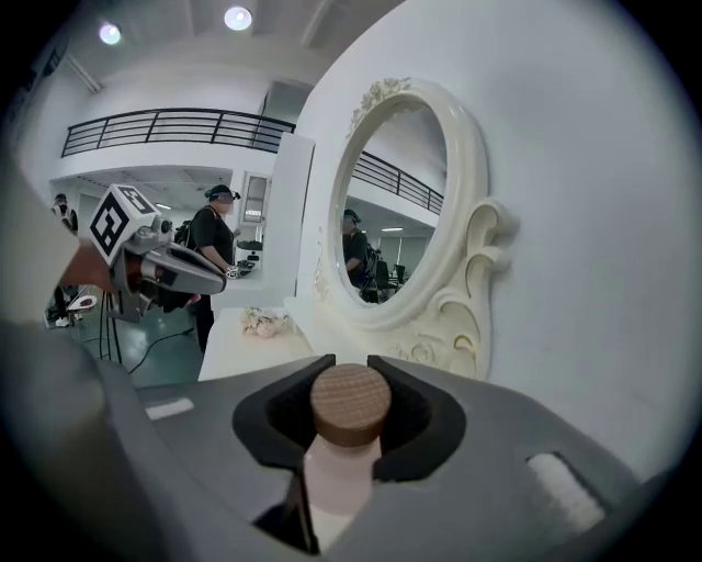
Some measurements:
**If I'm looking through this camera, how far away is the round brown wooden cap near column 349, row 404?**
approximately 2.9 inches

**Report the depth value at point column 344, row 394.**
approximately 3.0 inches

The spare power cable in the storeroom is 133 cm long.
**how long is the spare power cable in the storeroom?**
133 cm

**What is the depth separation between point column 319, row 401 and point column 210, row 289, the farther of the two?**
approximately 4.0 inches

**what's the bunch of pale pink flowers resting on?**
the white tabletop

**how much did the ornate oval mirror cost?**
Can't tell the mirror's price from a photo.

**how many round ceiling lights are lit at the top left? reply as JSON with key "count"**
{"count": 2}

